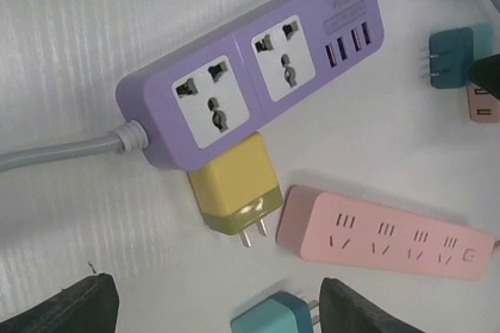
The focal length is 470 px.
The purple power strip at pixel (337, 11): move left or right to align with the gripper?
A: right
B: left
B
Quick one: left or right to back the gripper off from the pink power strip at pixel (326, 227)?
A: right
B: left
B
In camera terms, the target is the purple power strip at pixel (337, 11): what left/right, up/down and forward/back move should the yellow plug at pixel (237, 189) make to get there?
A: 5 cm left; 10 cm down; 1 cm forward
B: 5 cm right; 10 cm up; 1 cm forward
C: 5 cm left; 10 cm up; 1 cm forward
D: 5 cm right; 10 cm down; 1 cm forward
B
